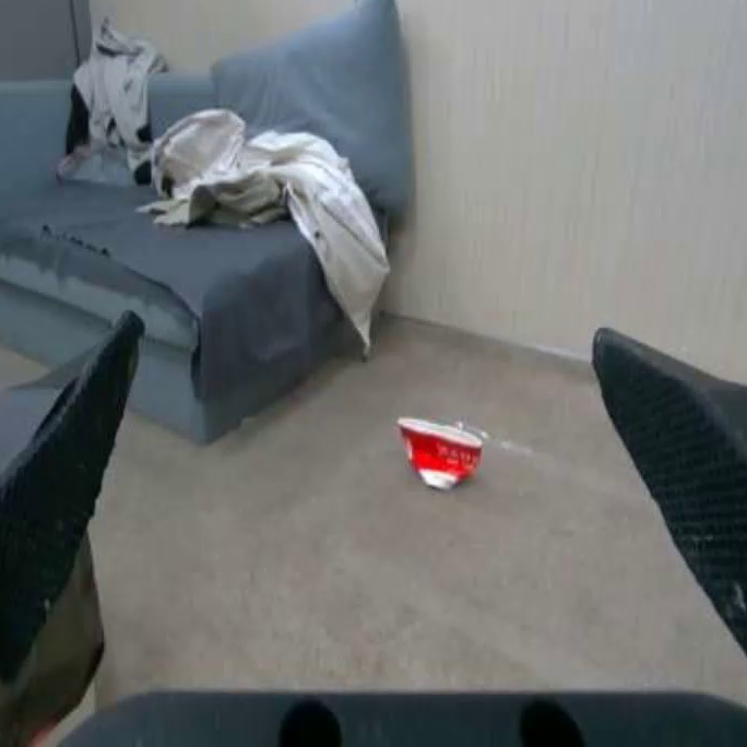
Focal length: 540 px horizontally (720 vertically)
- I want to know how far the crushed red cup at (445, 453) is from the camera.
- 985 millimeters
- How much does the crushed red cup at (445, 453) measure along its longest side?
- 134 millimeters
